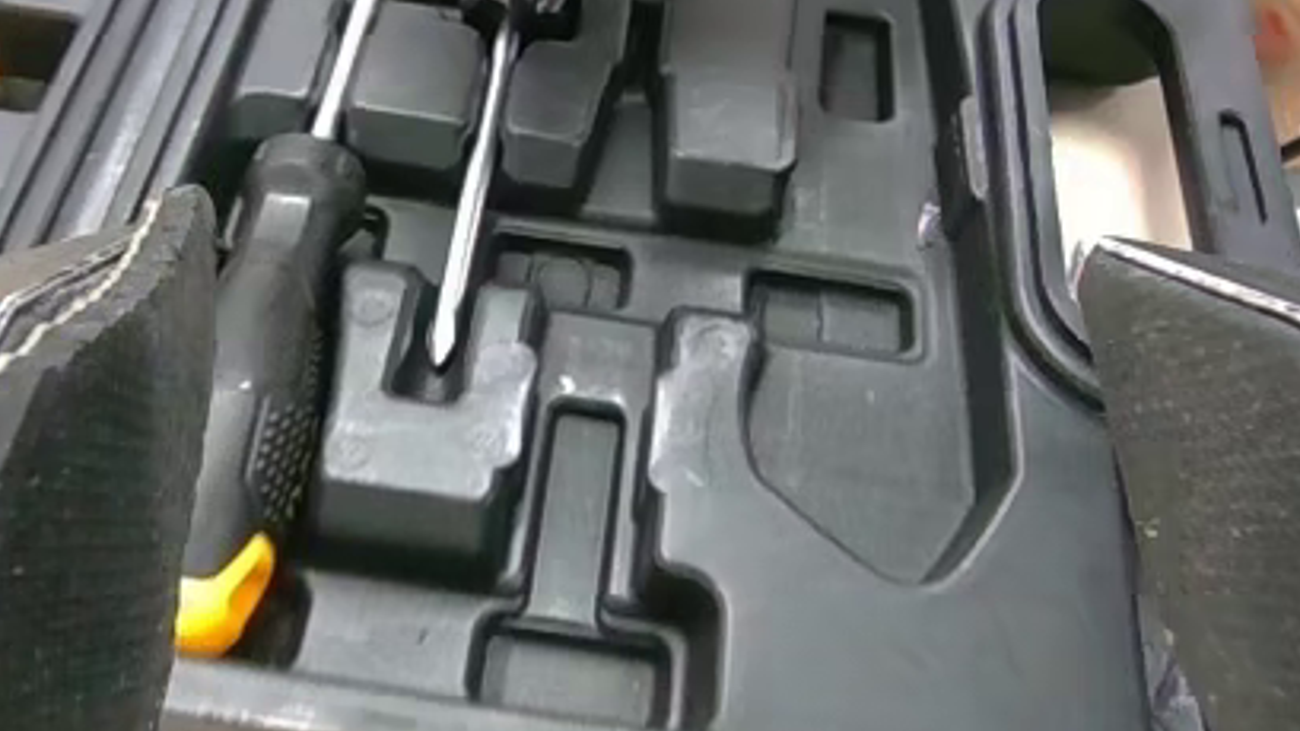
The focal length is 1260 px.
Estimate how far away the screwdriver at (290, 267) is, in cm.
19.8
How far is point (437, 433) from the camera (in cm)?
18.5
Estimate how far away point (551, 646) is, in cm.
18.2
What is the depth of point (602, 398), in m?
0.199
